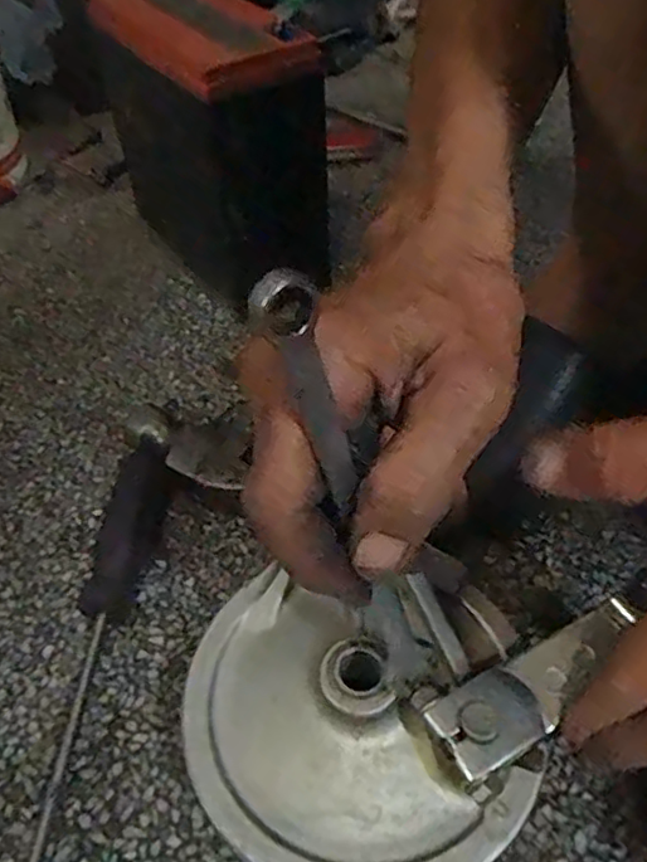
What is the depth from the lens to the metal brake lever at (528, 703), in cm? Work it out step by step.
Opposite edges: (433, 738), (635, 614)
True size across the line of sight ≈ 7.9 cm
Size in the image = sqrt((635 - 433)^2 + (738 - 614)^2) = 237 px
Focal length ≈ 710 px
Depth = focal length * true size / size in the image = 710 * 7.9 / 237 = 23.7 cm
